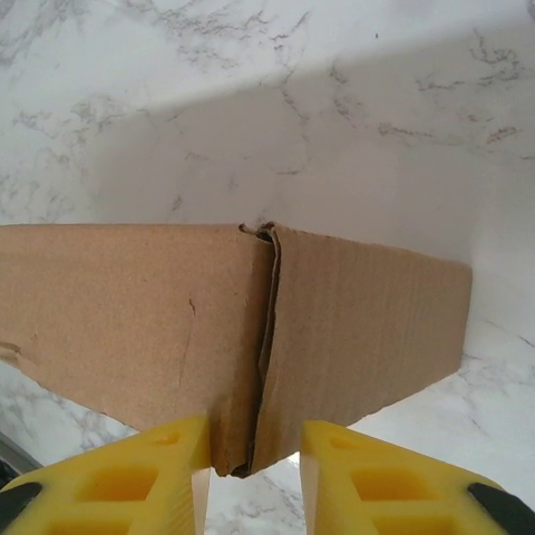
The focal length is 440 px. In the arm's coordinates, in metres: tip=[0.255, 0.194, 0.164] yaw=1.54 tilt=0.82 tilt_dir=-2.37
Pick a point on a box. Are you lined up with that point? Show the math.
Box: at (265, 329)
Where the gripper would land if it went straight down: (256, 440)
Offset right in the picture ≈ 0.003 m
Offset up in the picture ≈ 0.023 m
Picture right, in the arm's axes = (cos(yaw), sin(yaw)) = (cos(1.54), sin(1.54)) = (0.031, 1.000)
Picture up, in the arm's axes = (-sin(yaw), cos(yaw)) = (-1.000, 0.031)
Move = offset right × picture right + offset up × picture up = 0.003 × (0.031, 1.000) + 0.023 × (-1.000, 0.031) = (-0.023, 0.004) m
Goal = tip + move = (0.255, 0.194) + (-0.023, 0.004) = (0.232, 0.198) m
Length of the move = √((-0.023)² + 0.004²) = 0.023 m
Lined up (within 0.02 m)? 0.023 ≥ 0.02, so no
